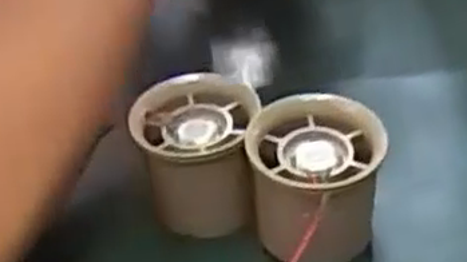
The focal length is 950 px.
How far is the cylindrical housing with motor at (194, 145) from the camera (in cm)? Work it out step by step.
Edges: (195, 72), (195, 239)
Physical size: about 7.4 cm
Size in pixels = 239 - 72 = 167 px
Distance = focal length * physical size / size in pixels = 950 * 7.4 / 167 = 42.1 cm
